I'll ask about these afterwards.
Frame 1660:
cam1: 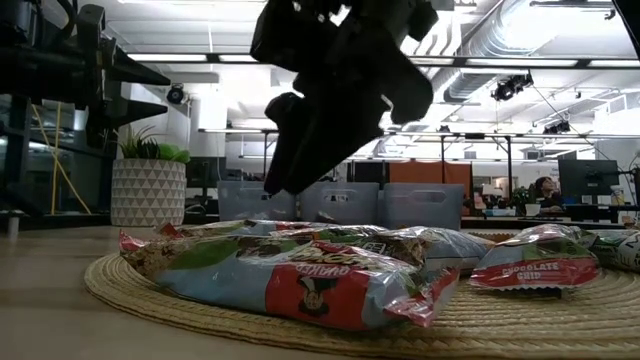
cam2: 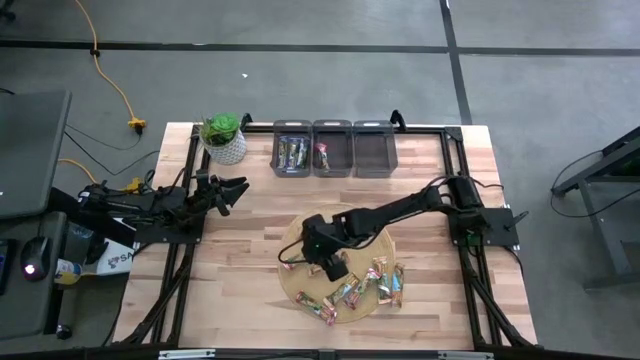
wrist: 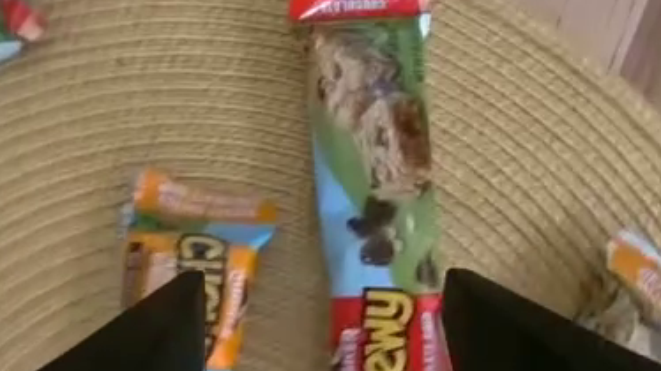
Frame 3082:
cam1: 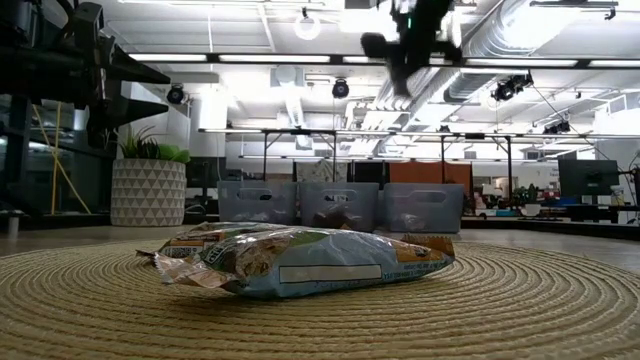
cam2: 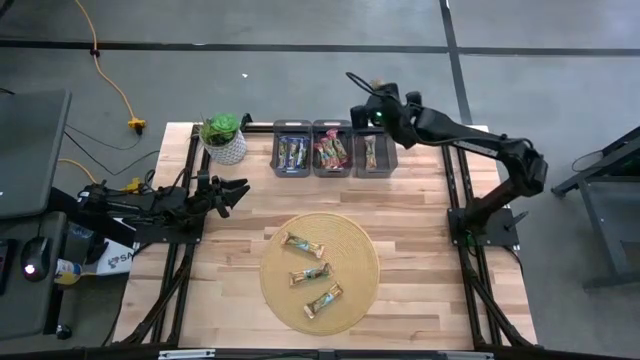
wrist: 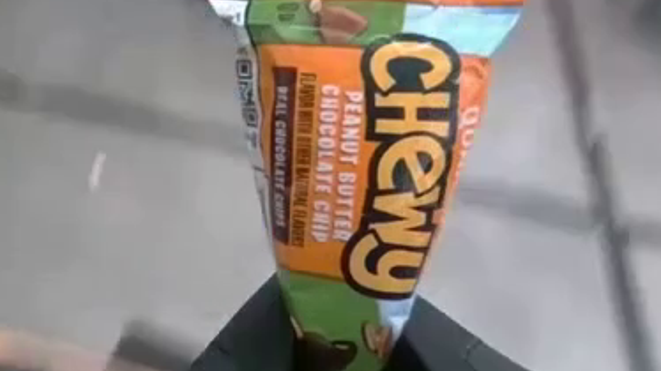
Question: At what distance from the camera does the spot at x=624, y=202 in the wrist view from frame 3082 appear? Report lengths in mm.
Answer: 2010 millimetres

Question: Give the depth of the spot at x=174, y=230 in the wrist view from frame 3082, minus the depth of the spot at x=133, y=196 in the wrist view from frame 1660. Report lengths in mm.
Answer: 1494 millimetres

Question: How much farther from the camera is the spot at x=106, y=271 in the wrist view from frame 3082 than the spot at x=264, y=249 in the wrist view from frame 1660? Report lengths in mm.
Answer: 1347 millimetres

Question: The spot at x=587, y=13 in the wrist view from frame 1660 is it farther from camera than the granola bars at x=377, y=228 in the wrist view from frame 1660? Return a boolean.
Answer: true

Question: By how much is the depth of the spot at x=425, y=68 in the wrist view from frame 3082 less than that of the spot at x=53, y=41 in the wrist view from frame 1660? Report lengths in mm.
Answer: 96 millimetres

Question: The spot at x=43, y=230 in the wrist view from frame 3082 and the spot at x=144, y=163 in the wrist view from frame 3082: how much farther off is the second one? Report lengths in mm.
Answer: 268 millimetres

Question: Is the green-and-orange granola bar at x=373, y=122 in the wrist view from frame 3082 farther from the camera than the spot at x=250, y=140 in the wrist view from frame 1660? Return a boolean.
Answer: false

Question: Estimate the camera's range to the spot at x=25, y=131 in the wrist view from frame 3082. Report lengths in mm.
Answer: 1826 millimetres

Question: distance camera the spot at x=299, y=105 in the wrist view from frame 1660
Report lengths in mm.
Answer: 173 millimetres

